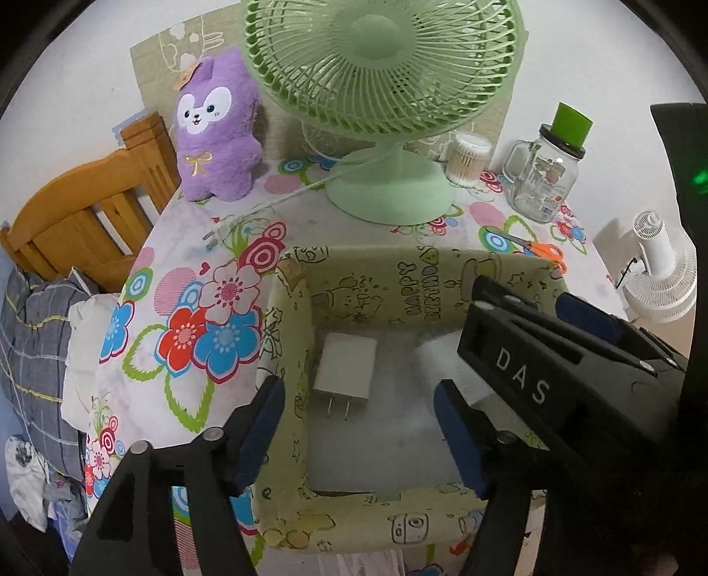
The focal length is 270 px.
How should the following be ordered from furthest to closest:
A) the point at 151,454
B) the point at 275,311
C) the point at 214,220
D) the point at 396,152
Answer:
the point at 214,220, the point at 396,152, the point at 275,311, the point at 151,454

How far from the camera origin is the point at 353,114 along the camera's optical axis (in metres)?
0.17

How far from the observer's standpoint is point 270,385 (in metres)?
0.10

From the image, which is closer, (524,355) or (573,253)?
(524,355)

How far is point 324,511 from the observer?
10.4 cm

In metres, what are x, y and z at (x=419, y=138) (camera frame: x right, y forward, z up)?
(0.056, 0.208, 0.156)

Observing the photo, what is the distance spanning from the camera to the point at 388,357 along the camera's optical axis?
215mm

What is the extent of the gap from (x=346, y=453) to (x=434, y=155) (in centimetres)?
44.0

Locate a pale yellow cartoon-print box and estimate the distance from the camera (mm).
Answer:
(398, 284), 175 mm

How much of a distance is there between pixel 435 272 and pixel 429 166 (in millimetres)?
257

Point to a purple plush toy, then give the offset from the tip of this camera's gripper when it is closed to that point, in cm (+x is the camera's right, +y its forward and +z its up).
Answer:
(211, 127), offset (-18.0, 11.5, 26.0)

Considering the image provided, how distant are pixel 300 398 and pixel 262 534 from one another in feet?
0.28

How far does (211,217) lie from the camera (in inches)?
12.45

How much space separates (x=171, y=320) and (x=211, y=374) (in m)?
0.08

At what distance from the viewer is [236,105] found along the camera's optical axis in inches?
9.47

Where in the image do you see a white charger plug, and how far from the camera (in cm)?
(344,370), 18.7 cm

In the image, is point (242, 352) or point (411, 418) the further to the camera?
point (242, 352)

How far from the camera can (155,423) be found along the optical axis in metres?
0.18

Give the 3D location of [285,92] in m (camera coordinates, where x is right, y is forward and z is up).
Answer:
(-0.059, 0.165, 0.179)

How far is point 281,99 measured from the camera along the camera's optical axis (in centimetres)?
17.4
